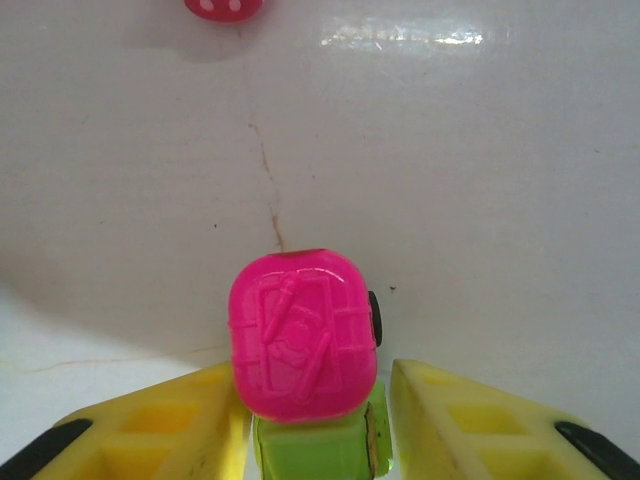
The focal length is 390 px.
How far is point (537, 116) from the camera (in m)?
0.100
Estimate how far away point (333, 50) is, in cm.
10.0
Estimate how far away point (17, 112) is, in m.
0.099
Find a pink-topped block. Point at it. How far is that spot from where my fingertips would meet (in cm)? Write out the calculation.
Where the fingertips would meet: at (323, 380), depth ~ 9.4 cm
Pink-topped block: at (303, 342), depth ~ 7.0 cm
Ahead = object depth - fingertip depth = 7.0 - 9.4 = -2.4 cm
Right of the fingertips ~ -0.4 cm
Down from the fingertips ~ -1.5 cm
Distance = sqrt(ahead**2 + right**2 + down**2) = sqrt((-2.4)**2 + (-0.4)**2 + (-1.5)**2) = 2.9 cm
